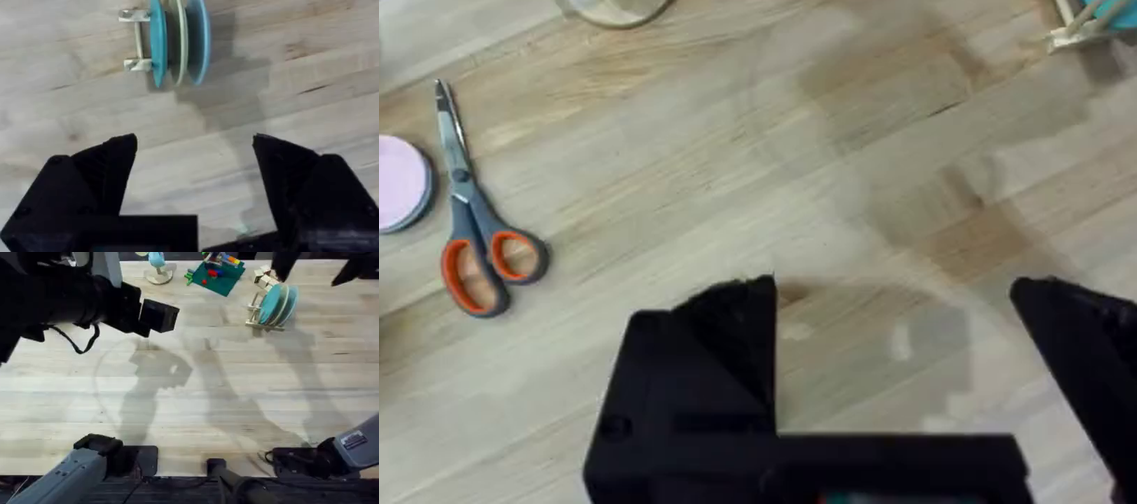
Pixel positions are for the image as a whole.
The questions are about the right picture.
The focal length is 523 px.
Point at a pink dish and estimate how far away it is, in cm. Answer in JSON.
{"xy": [379, 184], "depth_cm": 43.0}
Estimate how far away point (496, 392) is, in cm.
41.0
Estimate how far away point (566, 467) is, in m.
0.400
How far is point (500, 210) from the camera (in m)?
0.435
